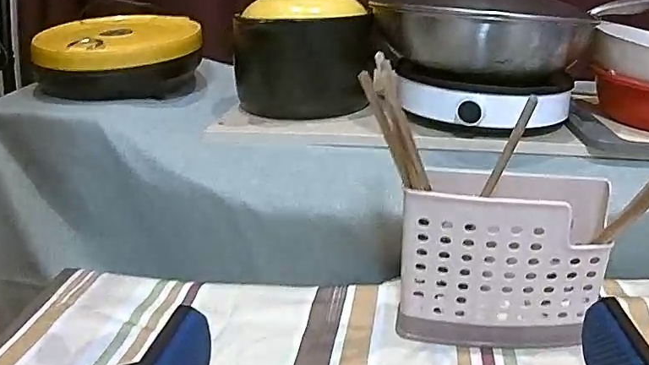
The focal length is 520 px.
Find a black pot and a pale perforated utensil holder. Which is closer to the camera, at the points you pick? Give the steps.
Black pot: at (301, 44), depth ≈ 67.3 cm
Pale perforated utensil holder: at (493, 273), depth ≈ 42.7 cm
Depths: 42.7 < 67.3
Closer: pale perforated utensil holder
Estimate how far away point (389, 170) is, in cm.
62.7
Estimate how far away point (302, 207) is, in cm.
59.5
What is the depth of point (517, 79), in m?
0.63
